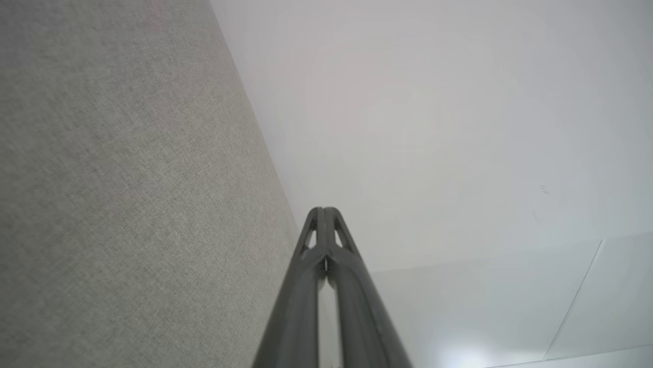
Measured from the camera, the closer of the point at (282, 238) and the point at (224, 156) is the point at (224, 156).
The point at (141, 224) is at a depth of 167 mm.
Out of the point at (195, 64) and the point at (273, 266), closest to the camera is the point at (195, 64).
Comparing the point at (176, 355) with the point at (237, 292), the object at greater depth is the point at (237, 292).
